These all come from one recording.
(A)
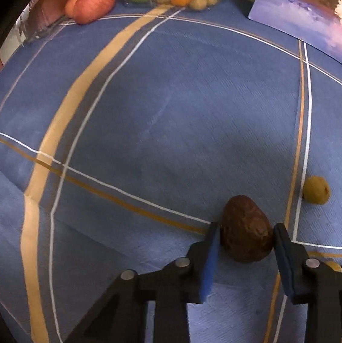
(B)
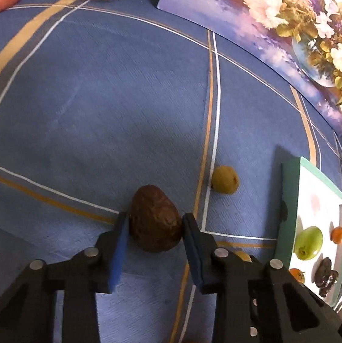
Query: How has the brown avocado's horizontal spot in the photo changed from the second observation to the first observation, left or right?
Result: Right.
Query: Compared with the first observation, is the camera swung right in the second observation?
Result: Yes.
